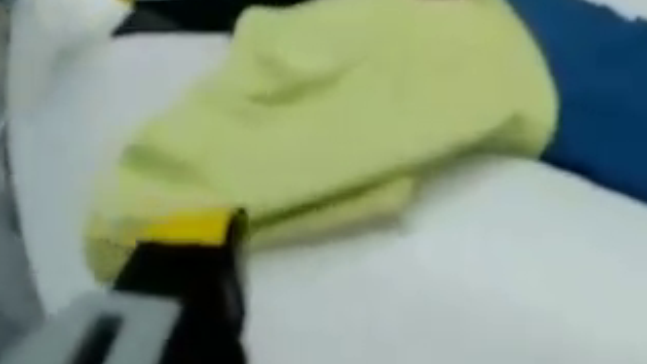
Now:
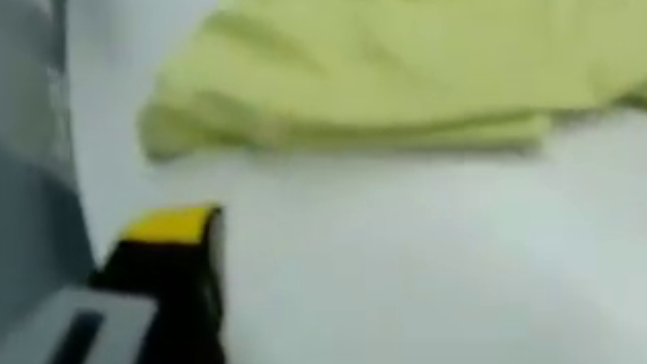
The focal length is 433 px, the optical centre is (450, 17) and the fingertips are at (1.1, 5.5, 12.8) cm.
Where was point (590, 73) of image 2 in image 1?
[449, 132]
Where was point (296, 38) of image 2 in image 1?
[193, 156]
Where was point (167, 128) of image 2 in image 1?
[108, 253]
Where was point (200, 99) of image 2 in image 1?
[126, 224]
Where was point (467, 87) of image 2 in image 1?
[334, 172]
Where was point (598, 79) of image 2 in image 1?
[450, 137]
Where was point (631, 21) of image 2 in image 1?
[488, 71]
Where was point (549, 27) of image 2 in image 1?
[407, 100]
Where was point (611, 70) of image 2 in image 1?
[462, 127]
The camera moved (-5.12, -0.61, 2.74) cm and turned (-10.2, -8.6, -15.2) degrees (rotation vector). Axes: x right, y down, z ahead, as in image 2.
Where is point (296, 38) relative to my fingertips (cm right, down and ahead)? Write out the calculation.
Same point in image 1: (193, 156)
Lens distortion: too large to triangulate
Depth by eye ≈ 23.8 cm
Right of the camera ≈ -8.8 cm
Down from the camera ≈ 1.2 cm
From the fingertips = (right, down, depth) - fingertips = (-8.8, 1.2, 23.8) - (1.1, 5.5, 12.8) = (-9.9, -4.3, 11.0) cm
Between the fingers? no
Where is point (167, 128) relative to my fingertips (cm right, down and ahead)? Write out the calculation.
Same point in image 1: (108, 253)
Lens distortion: too large to triangulate
Depth by eye ≈ 19.5 cm
Right of the camera ≈ -15.5 cm
Down from the camera ≈ 6.1 cm
From the fingertips = (right, down, depth) - fingertips = (-15.5, 6.1, 19.5) - (1.1, 5.5, 12.8) = (-16.6, 0.6, 6.7) cm
Between the fingers? no
